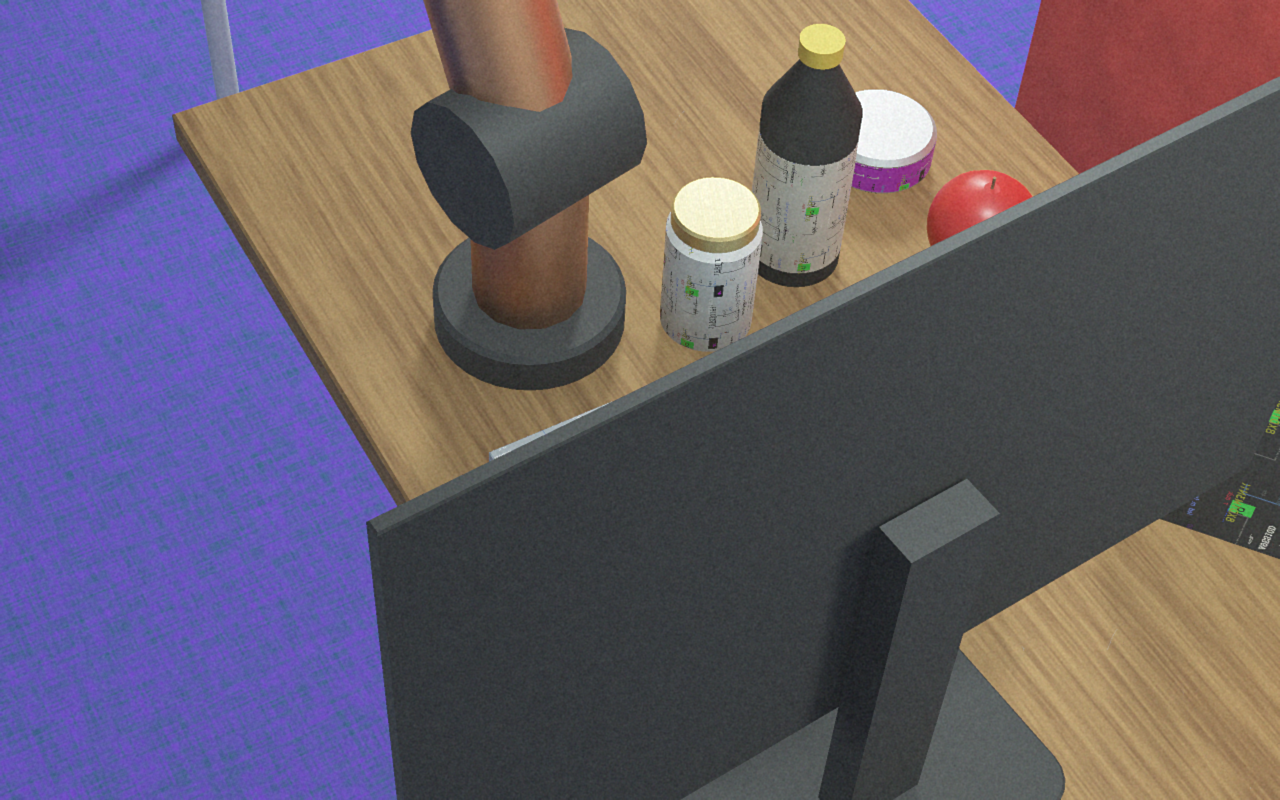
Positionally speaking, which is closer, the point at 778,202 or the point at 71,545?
the point at 778,202

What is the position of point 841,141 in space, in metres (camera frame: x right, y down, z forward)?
(0.135, -0.173, 1.339)

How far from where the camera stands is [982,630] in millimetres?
1262

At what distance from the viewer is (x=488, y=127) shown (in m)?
1.21

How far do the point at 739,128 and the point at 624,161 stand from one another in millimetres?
290

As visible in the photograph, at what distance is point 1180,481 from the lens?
1.17 metres

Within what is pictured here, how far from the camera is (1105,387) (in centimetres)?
100.9

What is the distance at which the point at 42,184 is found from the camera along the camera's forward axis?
238.1 centimetres

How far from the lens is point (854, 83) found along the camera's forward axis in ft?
5.20

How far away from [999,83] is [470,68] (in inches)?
58.30

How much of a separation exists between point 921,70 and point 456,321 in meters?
0.47

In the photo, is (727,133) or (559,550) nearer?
(559,550)

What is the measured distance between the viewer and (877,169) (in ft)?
4.87

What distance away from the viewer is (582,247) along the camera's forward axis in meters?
1.33

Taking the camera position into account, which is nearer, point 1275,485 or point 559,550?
point 559,550

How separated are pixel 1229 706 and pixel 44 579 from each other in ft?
4.10

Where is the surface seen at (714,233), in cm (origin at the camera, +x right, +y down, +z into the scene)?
(4.9, -10.9, 131.4)
